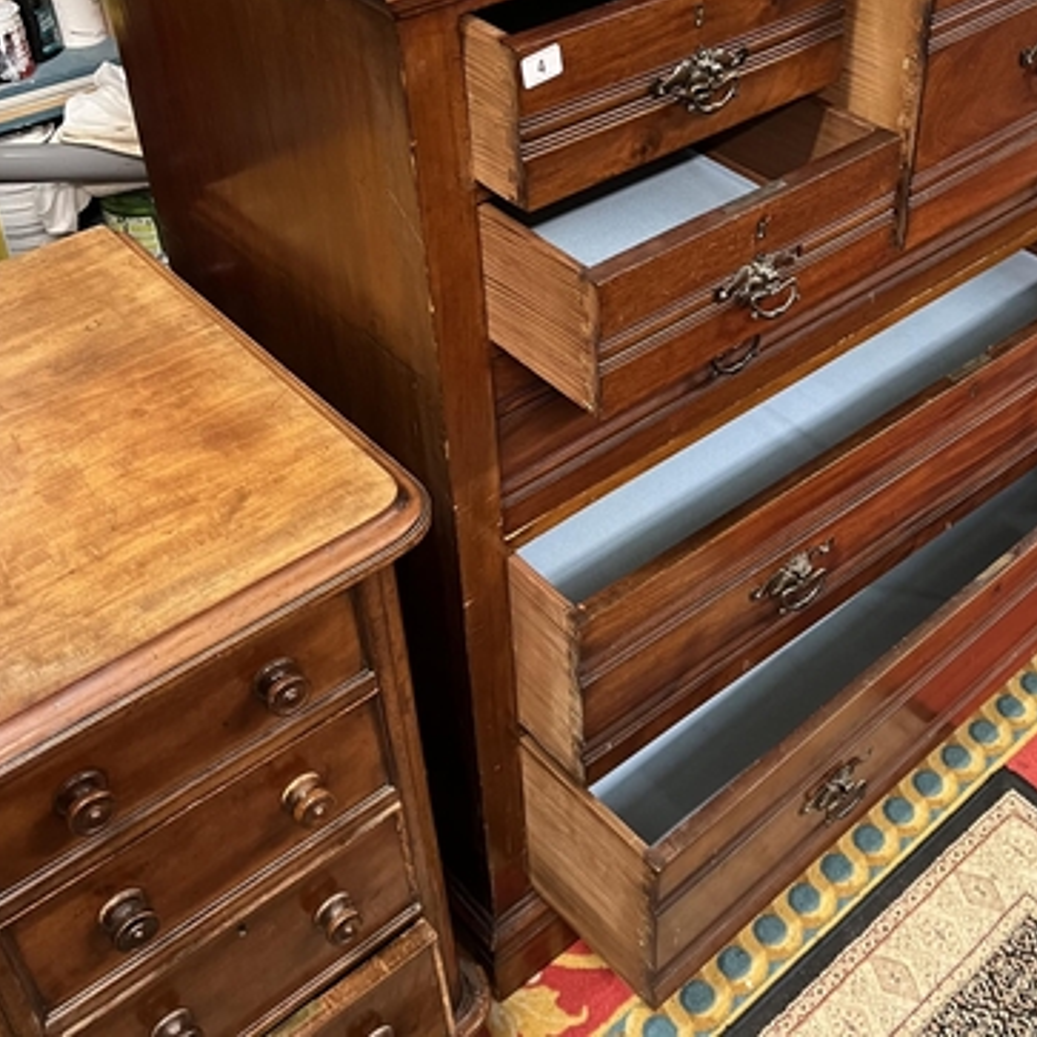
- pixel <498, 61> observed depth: 2.0m
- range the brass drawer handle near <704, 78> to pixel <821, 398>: 0.8m
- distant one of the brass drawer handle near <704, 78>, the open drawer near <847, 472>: the open drawer
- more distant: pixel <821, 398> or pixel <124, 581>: pixel <821, 398>
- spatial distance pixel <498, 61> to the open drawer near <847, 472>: 0.8m
